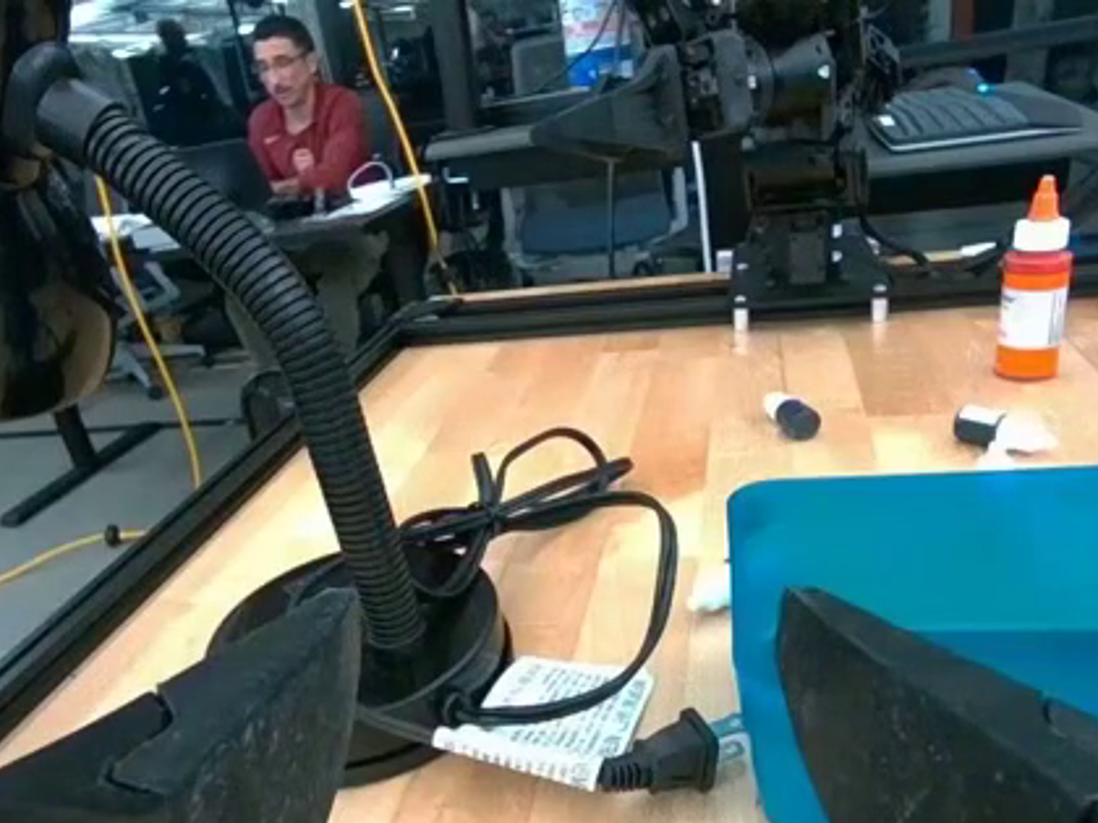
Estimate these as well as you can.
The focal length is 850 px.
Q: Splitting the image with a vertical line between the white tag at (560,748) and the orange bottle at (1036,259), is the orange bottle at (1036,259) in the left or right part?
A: right
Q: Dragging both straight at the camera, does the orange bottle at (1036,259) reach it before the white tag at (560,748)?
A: no
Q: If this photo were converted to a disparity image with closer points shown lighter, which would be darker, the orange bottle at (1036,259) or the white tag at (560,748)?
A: the orange bottle
